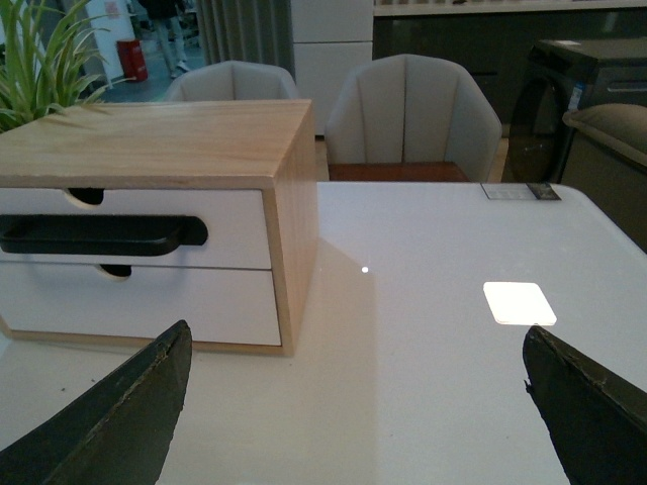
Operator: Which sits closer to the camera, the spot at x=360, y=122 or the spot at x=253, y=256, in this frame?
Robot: The spot at x=253, y=256
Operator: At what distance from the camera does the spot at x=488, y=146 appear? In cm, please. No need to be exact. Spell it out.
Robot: One hundred seven centimetres
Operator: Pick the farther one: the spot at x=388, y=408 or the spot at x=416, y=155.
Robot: The spot at x=416, y=155
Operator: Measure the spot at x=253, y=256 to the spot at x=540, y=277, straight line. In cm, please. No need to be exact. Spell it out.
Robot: Forty-two centimetres
